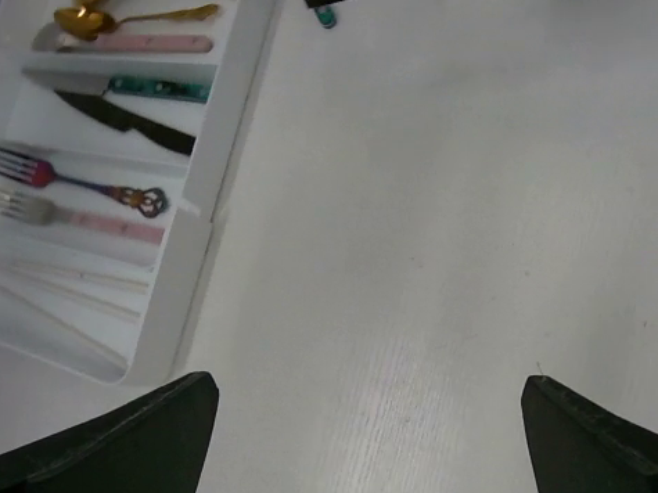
The answer for where the white tray located at (39, 317) is vertically in the image relative to the black knife located at (101, 110) is down.
As seen in the photo, from the white tray located at (39, 317) the gripper is off to the right.
The sideways direction that takes the gripper away from the black knife located at (101, 110) is right.
